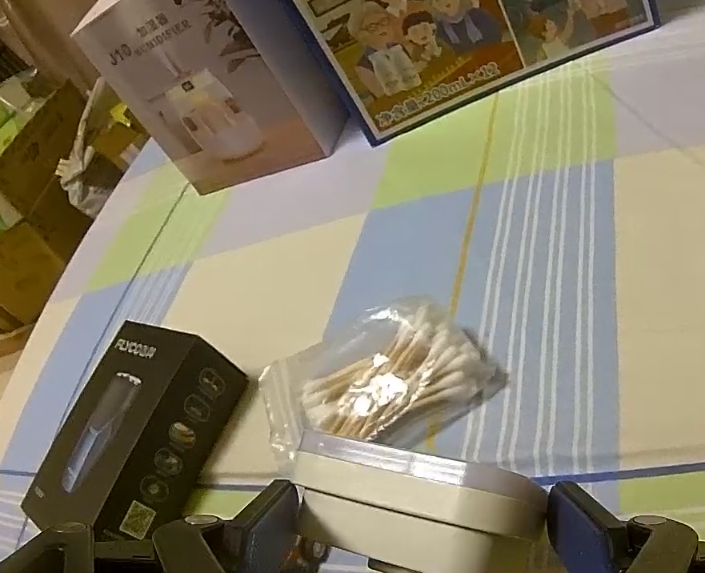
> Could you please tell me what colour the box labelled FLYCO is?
The box labelled FLYCO is black.
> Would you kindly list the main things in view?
Cotton swabs, three product boxes, a white case-like object, gripper fingers, checked tablecloth, cardboard boxes
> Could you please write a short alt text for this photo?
A gripper holds a pale, rounded object over a checked tablecloth with a bag of cotton swabs and several boxes.
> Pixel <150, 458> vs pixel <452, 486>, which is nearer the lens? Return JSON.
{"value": "pixel <452, 486>"}
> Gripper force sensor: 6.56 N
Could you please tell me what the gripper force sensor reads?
The gripper force sensor reads 6.56 N.
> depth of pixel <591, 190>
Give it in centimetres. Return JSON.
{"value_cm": 28.0}
